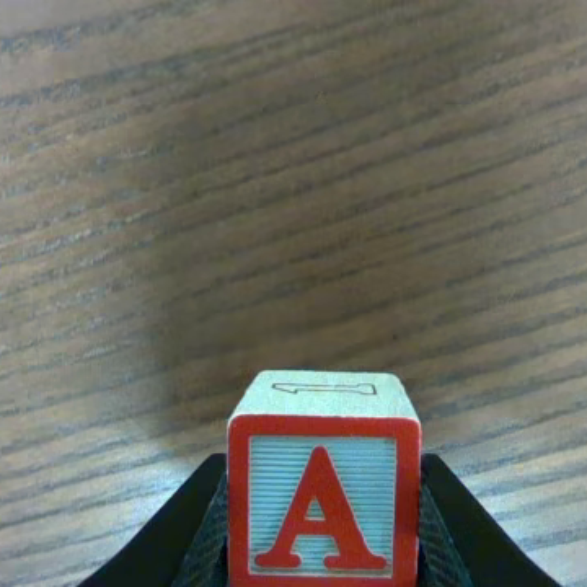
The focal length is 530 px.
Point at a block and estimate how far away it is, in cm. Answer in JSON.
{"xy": [323, 426], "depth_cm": 8.6}
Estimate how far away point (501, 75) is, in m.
0.107
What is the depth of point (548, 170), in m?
0.108
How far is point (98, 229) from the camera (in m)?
0.111
